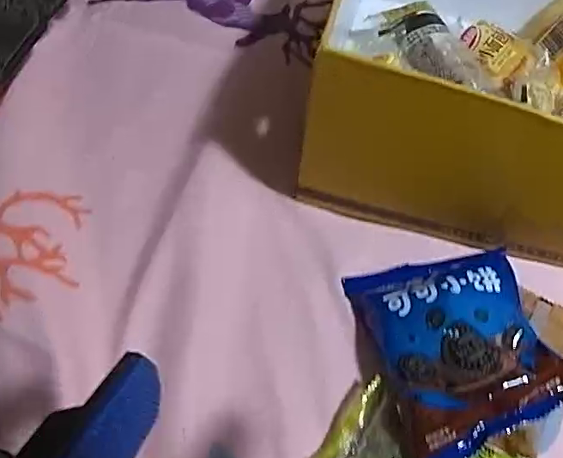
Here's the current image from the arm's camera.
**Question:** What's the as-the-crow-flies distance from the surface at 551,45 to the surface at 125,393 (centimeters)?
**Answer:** 40.4 centimeters.

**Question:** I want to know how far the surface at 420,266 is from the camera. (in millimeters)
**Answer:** 298 millimeters.

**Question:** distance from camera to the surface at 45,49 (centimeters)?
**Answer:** 36.4 centimeters.

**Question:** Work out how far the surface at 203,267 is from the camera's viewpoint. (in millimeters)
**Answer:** 297 millimeters.

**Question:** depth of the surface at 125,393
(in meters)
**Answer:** 0.102 meters.

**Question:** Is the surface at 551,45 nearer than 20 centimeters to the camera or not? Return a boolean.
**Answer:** False

